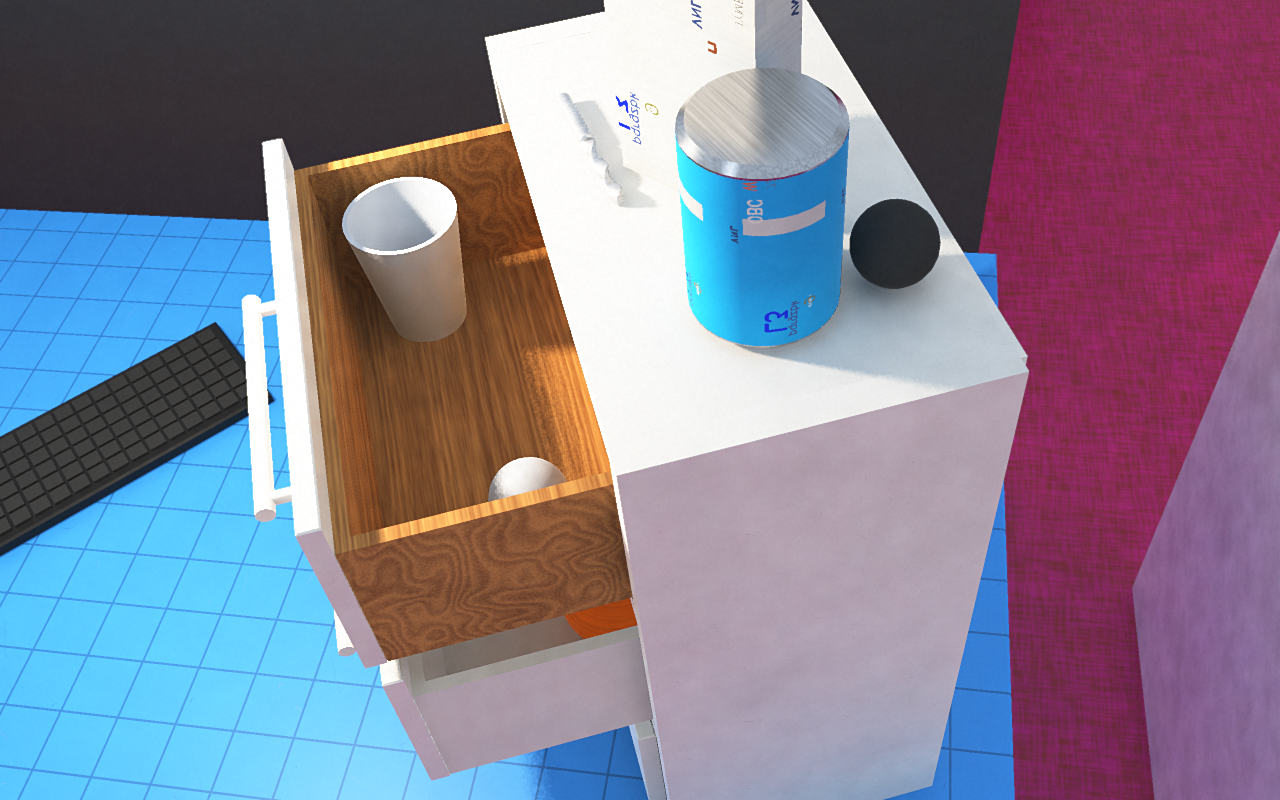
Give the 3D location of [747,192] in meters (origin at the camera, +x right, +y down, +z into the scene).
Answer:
(0.044, -0.085, 0.515)

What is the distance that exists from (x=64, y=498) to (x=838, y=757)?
2.446ft

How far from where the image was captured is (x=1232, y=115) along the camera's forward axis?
2.325 meters

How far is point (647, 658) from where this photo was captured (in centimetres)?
67.9

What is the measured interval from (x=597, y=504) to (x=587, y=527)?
0.72 inches

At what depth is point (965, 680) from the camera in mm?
978

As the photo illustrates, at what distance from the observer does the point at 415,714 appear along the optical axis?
71.6 cm

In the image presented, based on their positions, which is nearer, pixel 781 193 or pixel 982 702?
pixel 781 193

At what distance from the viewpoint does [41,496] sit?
3.794 ft

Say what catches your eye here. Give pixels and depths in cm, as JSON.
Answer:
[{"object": "cup", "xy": [416, 273], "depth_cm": 76.0}, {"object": "can", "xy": [763, 204], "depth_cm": 51.9}]

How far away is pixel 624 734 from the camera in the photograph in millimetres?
973

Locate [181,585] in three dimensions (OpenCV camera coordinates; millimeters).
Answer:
(-402, 163, 1097)

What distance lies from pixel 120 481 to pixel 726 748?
67.3cm

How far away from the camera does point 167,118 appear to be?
1608mm

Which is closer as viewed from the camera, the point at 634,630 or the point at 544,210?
the point at 544,210

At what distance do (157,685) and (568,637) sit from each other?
41.1 cm

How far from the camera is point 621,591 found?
67.7cm

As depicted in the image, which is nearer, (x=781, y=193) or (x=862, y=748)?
(x=781, y=193)
